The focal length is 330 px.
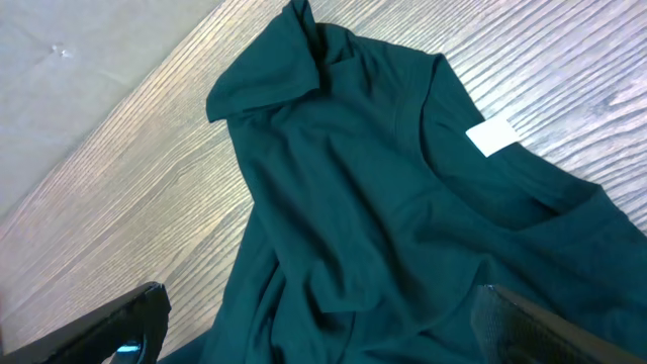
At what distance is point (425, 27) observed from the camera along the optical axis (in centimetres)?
32.5

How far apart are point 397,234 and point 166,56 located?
0.404 m

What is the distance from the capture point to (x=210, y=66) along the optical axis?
42.7 cm

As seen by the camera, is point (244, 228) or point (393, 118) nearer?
point (393, 118)

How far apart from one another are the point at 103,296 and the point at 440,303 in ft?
1.432

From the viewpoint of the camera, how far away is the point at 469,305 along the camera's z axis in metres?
0.275

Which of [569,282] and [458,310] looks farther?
[458,310]

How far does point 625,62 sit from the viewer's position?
0.847 ft

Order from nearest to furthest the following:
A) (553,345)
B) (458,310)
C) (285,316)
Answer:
(553,345) < (458,310) < (285,316)

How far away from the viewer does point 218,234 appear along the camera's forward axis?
386 mm

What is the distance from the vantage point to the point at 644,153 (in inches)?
9.69

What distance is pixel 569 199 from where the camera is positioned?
0.256 m

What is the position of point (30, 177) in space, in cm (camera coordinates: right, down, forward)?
(-46.9, -0.5, 52.6)

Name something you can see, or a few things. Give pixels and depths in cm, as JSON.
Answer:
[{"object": "small white tag", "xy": [491, 137], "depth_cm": 28.7}]

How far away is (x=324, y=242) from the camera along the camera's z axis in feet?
1.061

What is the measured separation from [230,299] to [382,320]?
16.3 cm

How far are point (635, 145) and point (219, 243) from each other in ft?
1.301

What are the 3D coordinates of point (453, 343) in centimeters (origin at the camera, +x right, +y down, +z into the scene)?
(11.3, 13.8, 27.6)
